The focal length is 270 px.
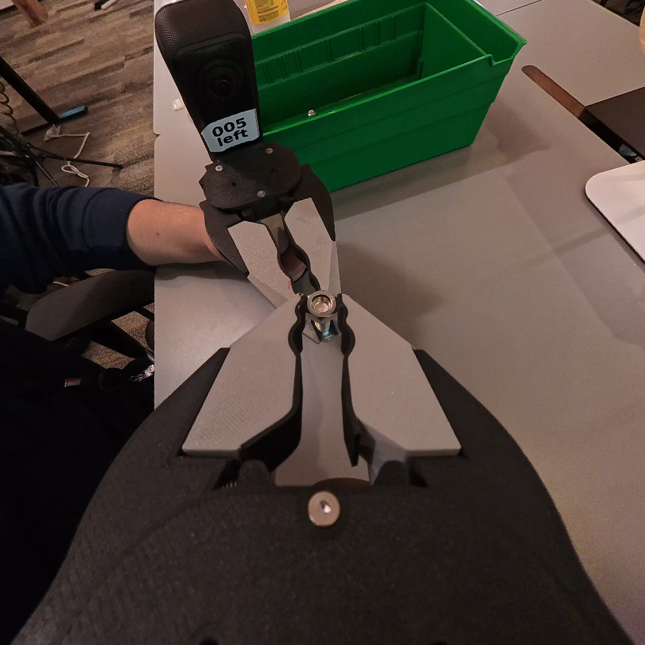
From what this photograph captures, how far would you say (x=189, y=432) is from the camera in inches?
2.64

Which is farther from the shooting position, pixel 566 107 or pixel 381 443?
pixel 566 107

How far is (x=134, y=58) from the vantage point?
2.460m

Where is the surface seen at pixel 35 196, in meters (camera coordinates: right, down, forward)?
(-0.337, -0.148, 0.318)

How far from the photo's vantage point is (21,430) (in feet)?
0.856

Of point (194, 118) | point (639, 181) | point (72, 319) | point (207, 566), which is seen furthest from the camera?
point (72, 319)

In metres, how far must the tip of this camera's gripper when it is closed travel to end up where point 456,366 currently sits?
0.168

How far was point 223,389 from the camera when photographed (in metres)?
0.079

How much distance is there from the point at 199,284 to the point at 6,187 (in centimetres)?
24.0

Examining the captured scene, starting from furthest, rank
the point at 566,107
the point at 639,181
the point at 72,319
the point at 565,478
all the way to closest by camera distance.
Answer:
the point at 72,319 → the point at 566,107 → the point at 639,181 → the point at 565,478

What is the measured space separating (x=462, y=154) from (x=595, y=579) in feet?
1.405

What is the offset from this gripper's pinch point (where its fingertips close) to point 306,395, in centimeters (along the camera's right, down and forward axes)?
(-1.5, 8.5, 11.0)

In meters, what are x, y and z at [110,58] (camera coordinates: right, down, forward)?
(-1.998, -2.481, 2.545)

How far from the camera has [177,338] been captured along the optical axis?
0.312 m

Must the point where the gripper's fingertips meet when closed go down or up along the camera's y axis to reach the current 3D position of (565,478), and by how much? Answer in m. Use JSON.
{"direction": "down", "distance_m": 0.134}

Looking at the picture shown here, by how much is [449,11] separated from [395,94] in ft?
0.645

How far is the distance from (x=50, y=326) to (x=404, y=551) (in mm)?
598

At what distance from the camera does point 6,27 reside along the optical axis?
3363 mm

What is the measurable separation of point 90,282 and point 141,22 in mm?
4065

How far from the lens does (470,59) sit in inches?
12.57

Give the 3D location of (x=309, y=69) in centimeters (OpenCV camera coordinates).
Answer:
(-1.8, -37.0, 39.5)

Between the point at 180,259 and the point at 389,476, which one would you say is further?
the point at 180,259

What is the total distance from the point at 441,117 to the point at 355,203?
12.6 centimetres

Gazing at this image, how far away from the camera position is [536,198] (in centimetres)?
30.9

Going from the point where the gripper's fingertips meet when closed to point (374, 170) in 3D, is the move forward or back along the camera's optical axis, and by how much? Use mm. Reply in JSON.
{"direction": "forward", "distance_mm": 195}

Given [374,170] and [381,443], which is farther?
[374,170]

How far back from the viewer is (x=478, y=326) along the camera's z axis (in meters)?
0.262
